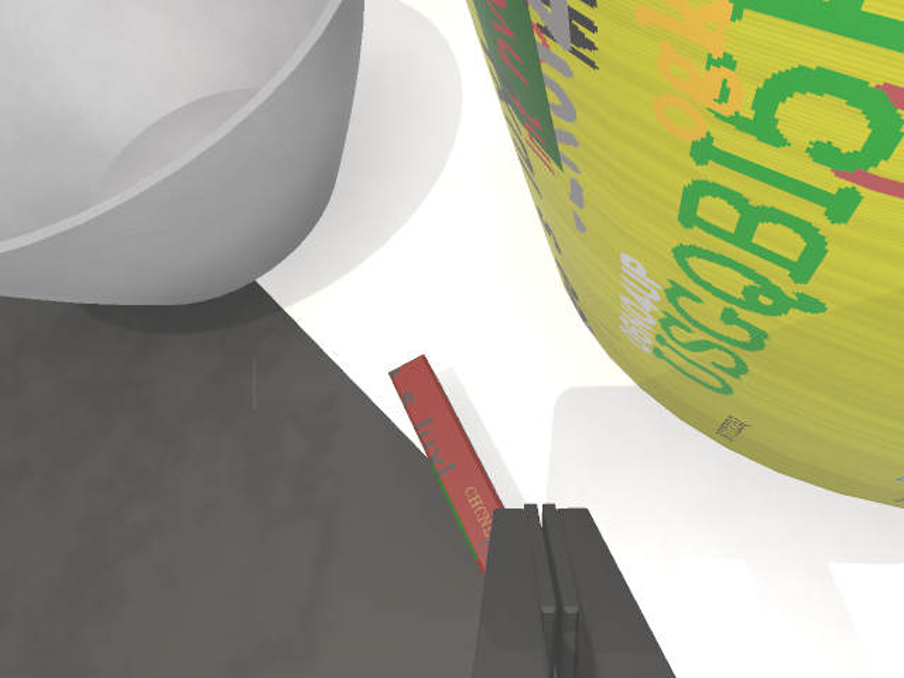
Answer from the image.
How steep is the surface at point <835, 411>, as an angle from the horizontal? Approximately 83 deg.
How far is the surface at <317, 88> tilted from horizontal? Approximately 71 deg.
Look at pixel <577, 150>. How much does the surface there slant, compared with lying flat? Approximately 84 deg.
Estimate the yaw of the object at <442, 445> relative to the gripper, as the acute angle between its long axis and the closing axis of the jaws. Approximately 65 deg.
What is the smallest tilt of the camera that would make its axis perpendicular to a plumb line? Approximately 60 deg.
